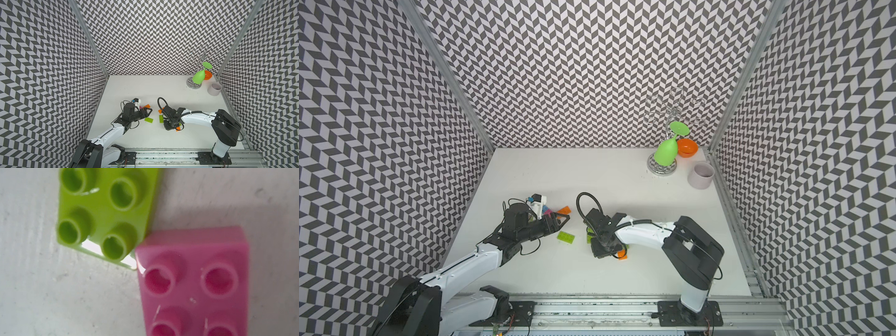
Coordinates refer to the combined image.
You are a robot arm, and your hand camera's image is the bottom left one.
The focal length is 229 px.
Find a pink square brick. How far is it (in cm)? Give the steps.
Location: (194, 289)
Edges: (140, 294), (248, 288)
Size in pixels = sqrt((248 - 140)^2 + (294 - 288)^2) = 108 px
Real size ≈ 3.3 cm
Distance = focal length * real size / size in pixels = 229 * 3.3 / 108 = 7.0 cm
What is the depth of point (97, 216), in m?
0.08
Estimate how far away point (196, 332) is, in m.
0.08
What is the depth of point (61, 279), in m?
0.10
